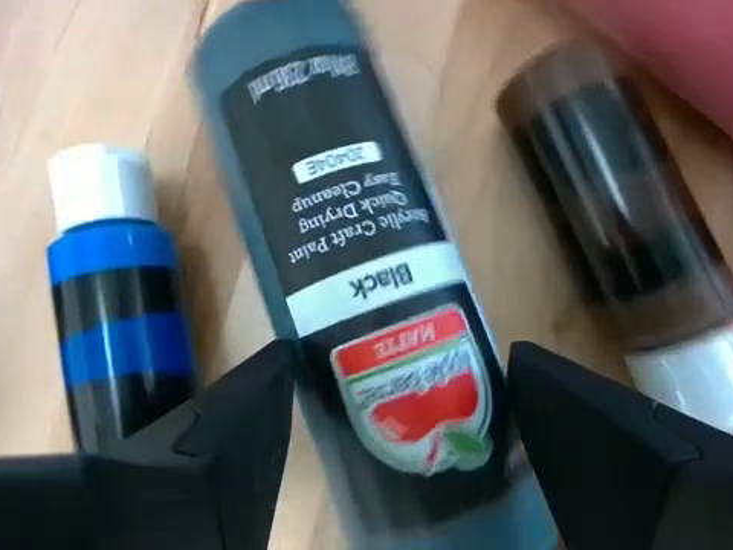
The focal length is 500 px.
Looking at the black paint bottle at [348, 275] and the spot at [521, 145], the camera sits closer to the black paint bottle at [348, 275].
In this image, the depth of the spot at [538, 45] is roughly 6.0in.
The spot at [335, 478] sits 4.0in from the camera.
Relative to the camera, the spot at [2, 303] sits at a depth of 6.2in.
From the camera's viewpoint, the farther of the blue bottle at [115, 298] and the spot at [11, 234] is the spot at [11, 234].
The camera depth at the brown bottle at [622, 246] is 4.5in.
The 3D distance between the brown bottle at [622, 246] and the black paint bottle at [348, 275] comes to 2.6in.
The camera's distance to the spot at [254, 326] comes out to 5.9in.
